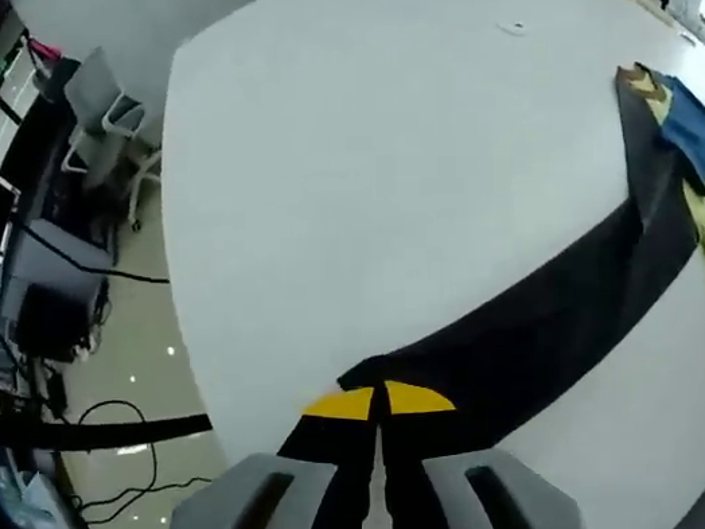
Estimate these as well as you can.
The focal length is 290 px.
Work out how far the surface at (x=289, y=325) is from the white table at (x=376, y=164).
Close to 12.5 centimeters.
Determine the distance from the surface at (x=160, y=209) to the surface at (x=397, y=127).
Somewhere around 164.6 centimeters.
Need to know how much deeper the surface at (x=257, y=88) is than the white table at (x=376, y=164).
Close to 7.5 centimeters.
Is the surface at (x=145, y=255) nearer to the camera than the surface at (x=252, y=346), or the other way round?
The surface at (x=252, y=346) is nearer.
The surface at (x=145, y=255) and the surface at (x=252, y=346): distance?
Best guess: 156.6 centimeters.
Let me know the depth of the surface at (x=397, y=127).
Approximately 20.4 centimeters.
